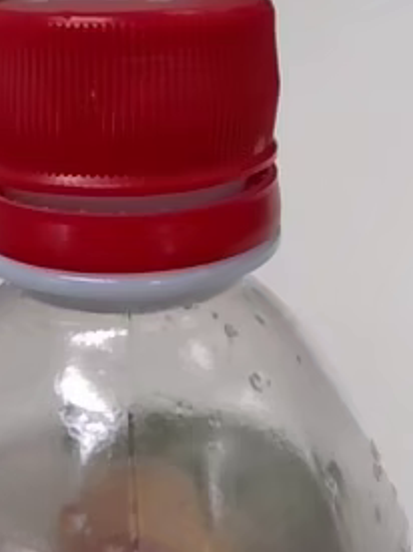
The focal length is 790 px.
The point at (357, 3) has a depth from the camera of 30.4 inches.
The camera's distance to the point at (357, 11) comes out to 30.0 inches.
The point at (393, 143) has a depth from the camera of 25.8 inches.
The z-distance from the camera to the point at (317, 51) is 29.2 inches.
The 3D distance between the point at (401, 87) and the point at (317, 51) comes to 3.7 inches.
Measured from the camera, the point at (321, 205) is 24.8 inches away.
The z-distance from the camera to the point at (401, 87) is 27.2 inches.
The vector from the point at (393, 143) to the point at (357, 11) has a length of 7.0 inches.
